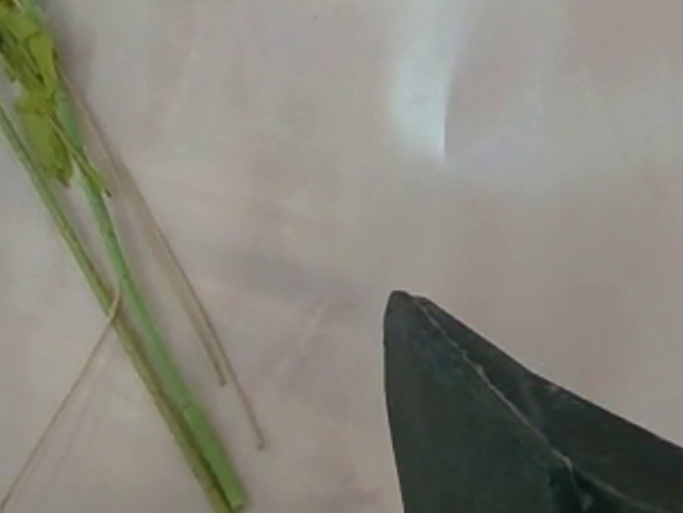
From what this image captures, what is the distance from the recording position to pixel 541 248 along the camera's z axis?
0.33 meters

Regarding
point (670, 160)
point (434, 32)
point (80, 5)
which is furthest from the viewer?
point (80, 5)

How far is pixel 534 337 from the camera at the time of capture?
323 millimetres

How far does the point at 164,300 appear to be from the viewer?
35.7cm

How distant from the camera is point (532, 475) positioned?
0.09 metres

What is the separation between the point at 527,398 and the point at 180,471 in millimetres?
257

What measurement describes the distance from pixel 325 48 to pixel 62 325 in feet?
0.48

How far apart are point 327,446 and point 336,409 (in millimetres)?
12

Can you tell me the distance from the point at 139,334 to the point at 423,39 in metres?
0.15

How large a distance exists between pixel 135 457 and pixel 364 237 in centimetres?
11.3

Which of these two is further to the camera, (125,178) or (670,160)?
(125,178)

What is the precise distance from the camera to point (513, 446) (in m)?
0.09

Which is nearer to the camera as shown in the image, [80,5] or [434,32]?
[434,32]

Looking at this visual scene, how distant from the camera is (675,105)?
0.33 m

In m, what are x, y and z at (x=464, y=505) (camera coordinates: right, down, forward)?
(0.013, 0.027, 0.110)

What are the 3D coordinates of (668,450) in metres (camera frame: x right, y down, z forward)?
(0.028, 0.017, 0.092)

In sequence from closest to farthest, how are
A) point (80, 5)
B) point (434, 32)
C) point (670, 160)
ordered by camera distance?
point (670, 160) → point (434, 32) → point (80, 5)

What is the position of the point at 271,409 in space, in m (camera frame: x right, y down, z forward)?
(-0.025, 0.052, 0.339)

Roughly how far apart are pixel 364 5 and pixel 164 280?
126 millimetres

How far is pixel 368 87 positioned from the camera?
35.4 cm

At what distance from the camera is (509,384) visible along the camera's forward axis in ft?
0.35

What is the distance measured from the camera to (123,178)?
1.222ft
